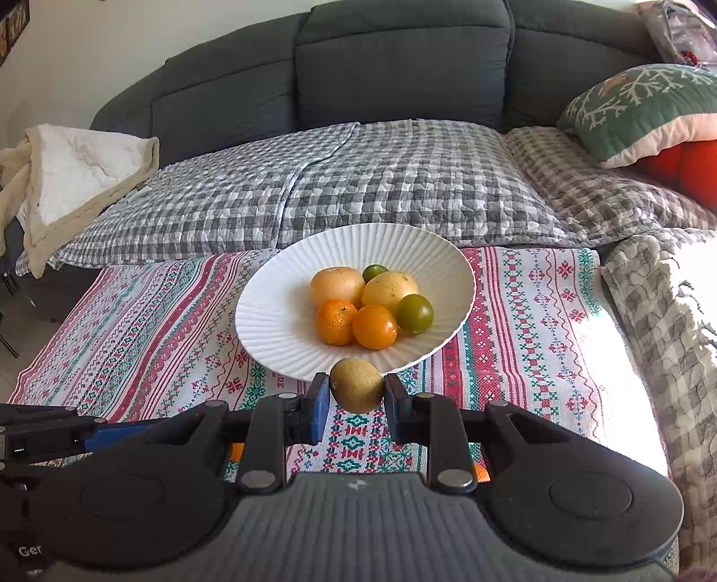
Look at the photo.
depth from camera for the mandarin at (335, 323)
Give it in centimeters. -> Approximately 26.2 cm
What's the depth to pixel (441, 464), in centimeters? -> Approximately 6.2 cm
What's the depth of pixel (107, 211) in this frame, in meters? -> Approximately 0.730 m
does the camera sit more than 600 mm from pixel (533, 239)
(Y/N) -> N
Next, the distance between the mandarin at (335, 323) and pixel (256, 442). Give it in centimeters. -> Approximately 19.3 cm
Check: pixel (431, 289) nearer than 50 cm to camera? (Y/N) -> Y
